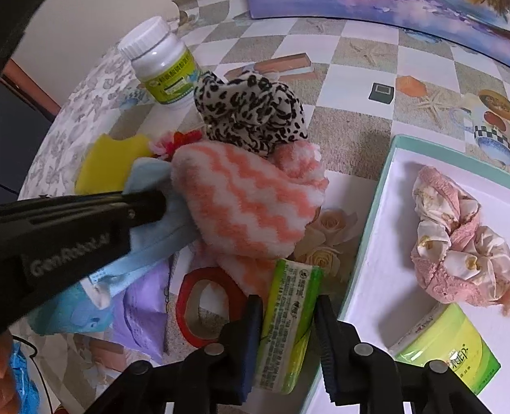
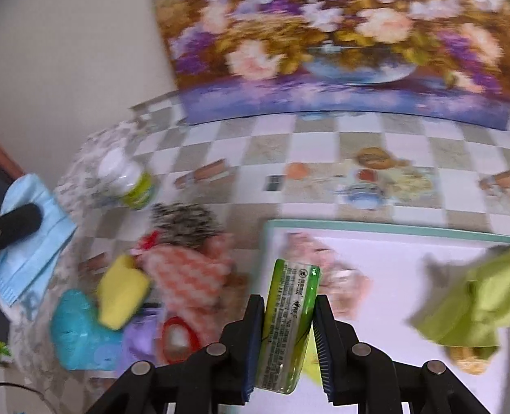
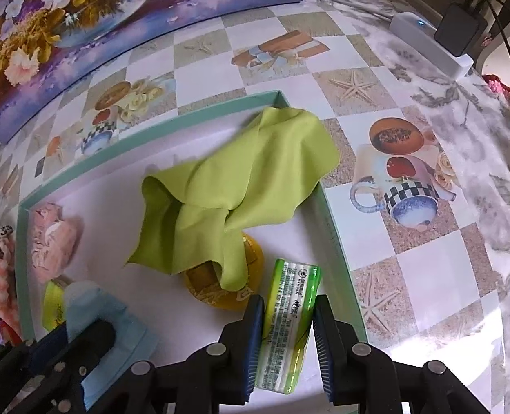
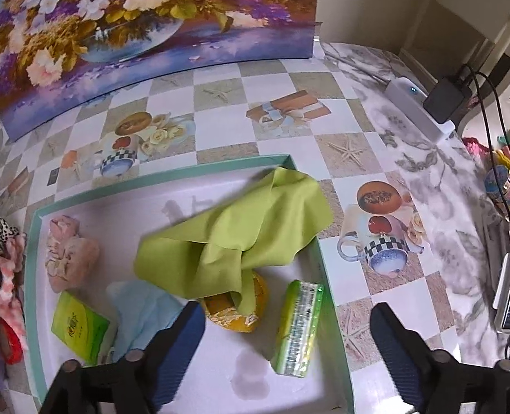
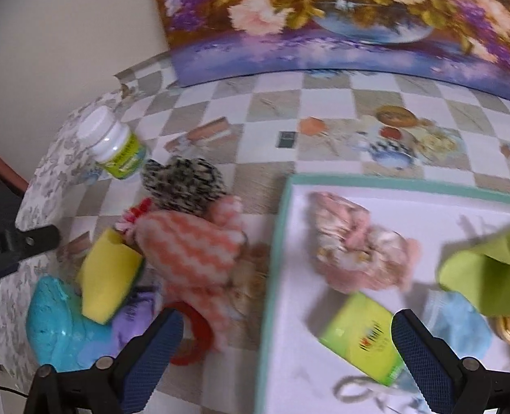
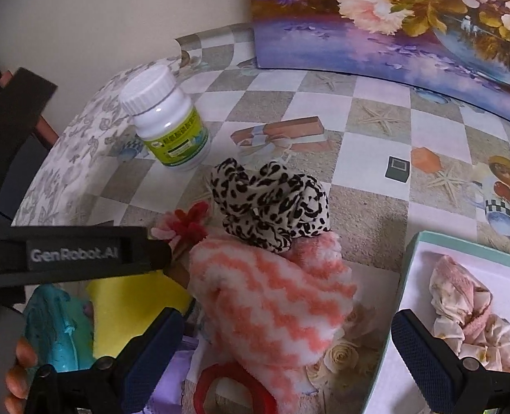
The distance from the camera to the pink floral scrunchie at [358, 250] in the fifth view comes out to 169 mm.
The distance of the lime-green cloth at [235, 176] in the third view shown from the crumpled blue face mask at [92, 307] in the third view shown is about 119 mm.
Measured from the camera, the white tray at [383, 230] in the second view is 223 mm away.
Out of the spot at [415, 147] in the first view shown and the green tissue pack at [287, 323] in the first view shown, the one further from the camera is the spot at [415, 147] in the first view shown.
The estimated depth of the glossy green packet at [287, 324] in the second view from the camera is 101 mm.
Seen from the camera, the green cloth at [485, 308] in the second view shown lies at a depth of 141 mm.
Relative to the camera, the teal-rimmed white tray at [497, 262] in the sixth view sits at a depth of 113 mm.
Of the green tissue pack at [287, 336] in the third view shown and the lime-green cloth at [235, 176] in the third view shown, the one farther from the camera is the lime-green cloth.
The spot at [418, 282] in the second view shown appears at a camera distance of 202 mm.
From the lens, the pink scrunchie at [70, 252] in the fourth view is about 178 mm away.
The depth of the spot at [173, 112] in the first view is 262 mm.
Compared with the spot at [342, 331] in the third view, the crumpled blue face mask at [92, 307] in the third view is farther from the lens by 28 mm.
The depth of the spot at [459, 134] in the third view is 182 mm.
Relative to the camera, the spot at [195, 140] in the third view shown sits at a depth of 203 mm.
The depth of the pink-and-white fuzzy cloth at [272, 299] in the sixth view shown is 117 mm.
